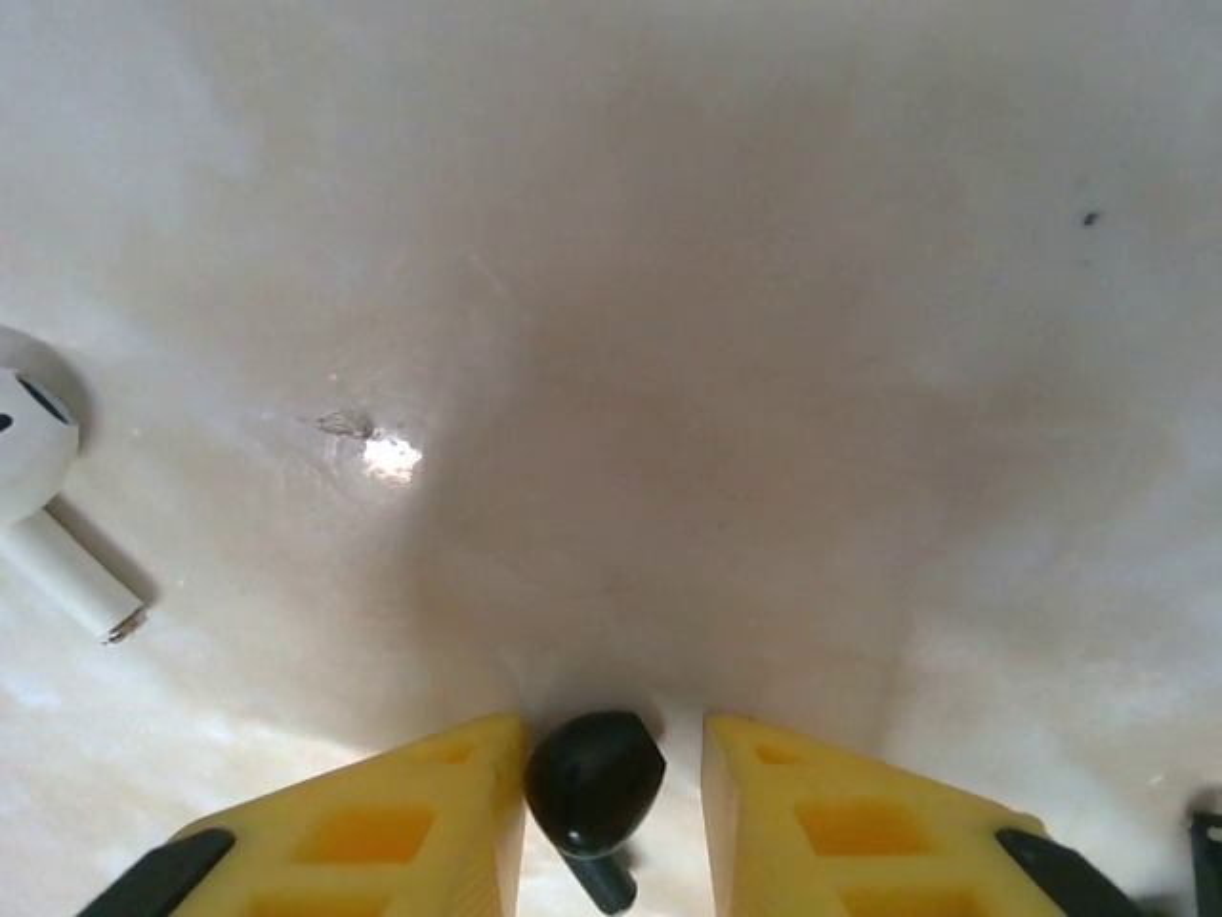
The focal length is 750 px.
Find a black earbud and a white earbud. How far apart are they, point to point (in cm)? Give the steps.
Black earbud: at (596, 776), depth ≈ 8.7 cm
White earbud: at (35, 459), depth ≈ 7.6 cm
Offset across the image ≈ 6.8 cm
Depth offset = 8.7 − 7.6 = 1.1 cm
Total distance = √(offset across the image² + depth offset²) = √(6.8² + 1.1²) = 6.9 cm
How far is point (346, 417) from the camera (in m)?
0.077
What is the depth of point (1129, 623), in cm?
8.1
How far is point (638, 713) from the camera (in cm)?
9.0
